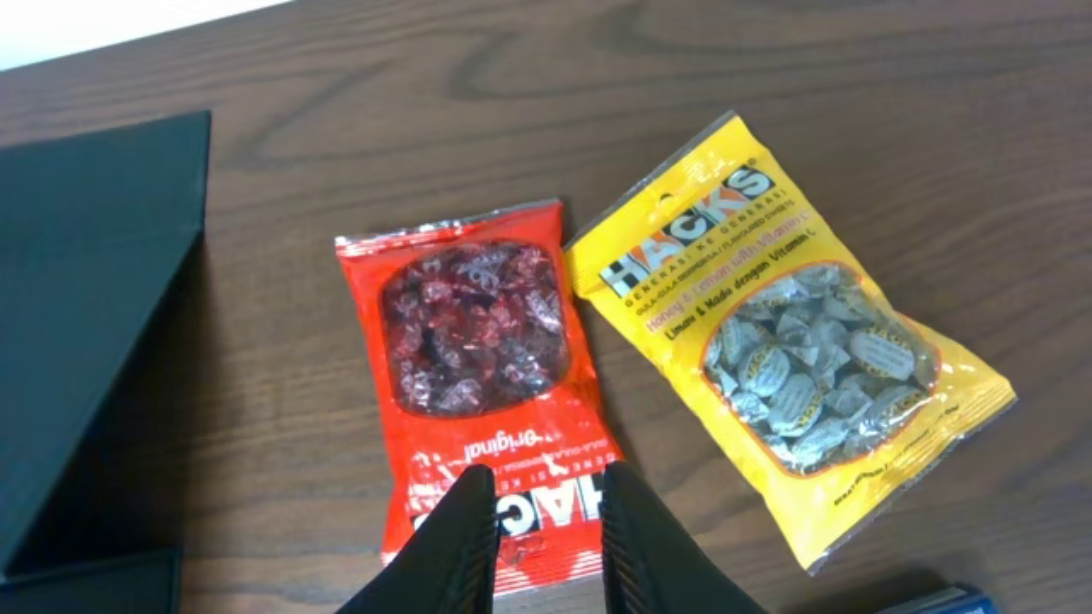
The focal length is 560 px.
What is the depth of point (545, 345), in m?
0.243
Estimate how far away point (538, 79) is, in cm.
30.9
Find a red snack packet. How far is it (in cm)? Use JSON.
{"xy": [487, 386], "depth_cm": 23.8}
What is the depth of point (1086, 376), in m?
0.236
